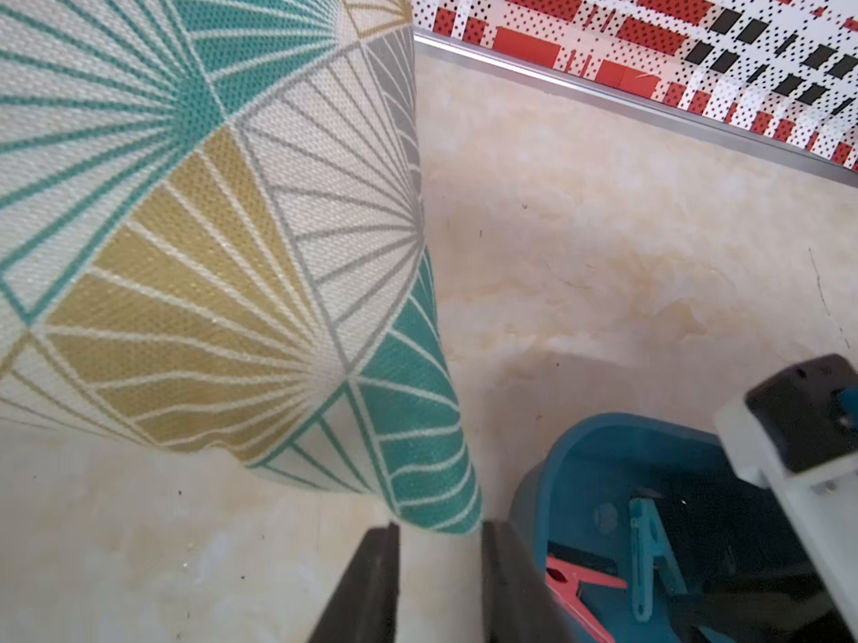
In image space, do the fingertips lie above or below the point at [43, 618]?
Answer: Above
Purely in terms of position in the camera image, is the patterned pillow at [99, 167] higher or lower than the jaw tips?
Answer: Higher
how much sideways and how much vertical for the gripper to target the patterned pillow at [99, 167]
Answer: Left: 3.4 inches, then up: 2.4 inches
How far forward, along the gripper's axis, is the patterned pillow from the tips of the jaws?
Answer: Approximately 2.2 inches
